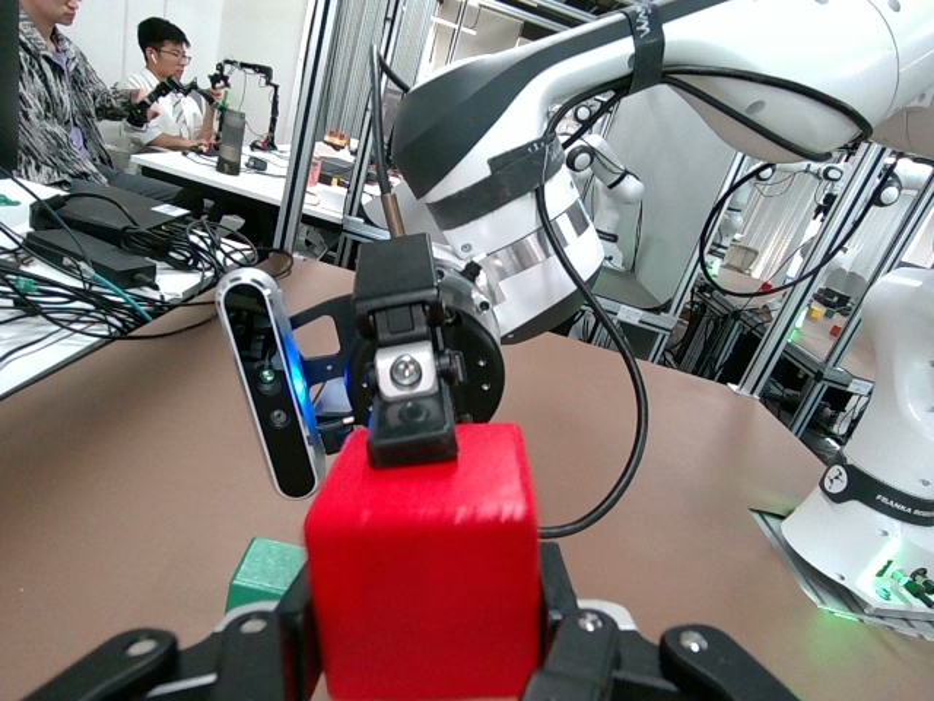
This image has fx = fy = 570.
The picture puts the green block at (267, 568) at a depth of 43 centimetres.
